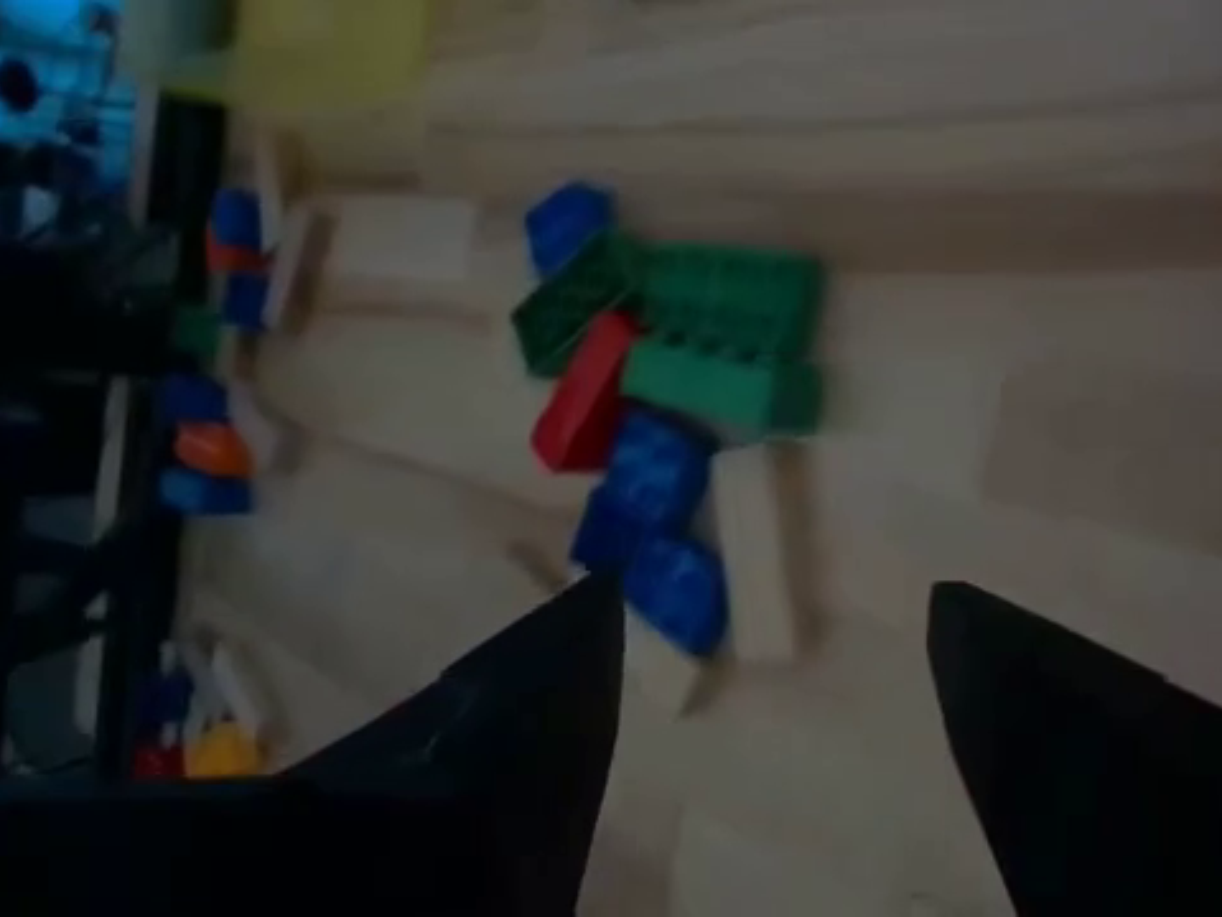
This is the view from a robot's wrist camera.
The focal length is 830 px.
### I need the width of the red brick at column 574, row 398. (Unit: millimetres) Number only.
27

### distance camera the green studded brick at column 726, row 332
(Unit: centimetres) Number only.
28.4

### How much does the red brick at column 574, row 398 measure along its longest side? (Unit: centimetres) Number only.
6.5

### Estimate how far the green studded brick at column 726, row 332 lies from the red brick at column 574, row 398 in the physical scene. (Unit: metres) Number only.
0.067

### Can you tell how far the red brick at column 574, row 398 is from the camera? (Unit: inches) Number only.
12.3

